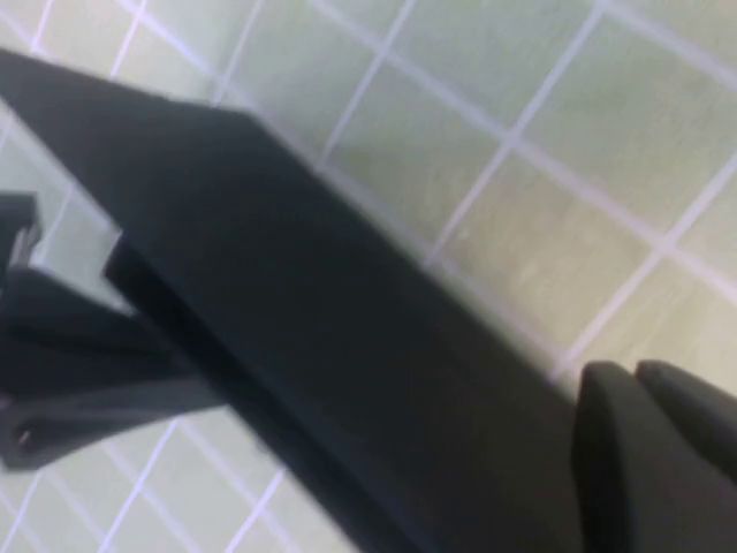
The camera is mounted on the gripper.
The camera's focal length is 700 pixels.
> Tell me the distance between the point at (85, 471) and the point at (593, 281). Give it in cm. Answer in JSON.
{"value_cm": 23.0}
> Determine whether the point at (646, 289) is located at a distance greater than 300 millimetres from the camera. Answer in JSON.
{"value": false}
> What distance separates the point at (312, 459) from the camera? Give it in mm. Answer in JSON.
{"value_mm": 199}
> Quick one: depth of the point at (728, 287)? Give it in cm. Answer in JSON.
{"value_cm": 17.6}
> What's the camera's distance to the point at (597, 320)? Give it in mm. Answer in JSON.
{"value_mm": 193}
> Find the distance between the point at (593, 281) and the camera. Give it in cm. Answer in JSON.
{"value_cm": 19.3}
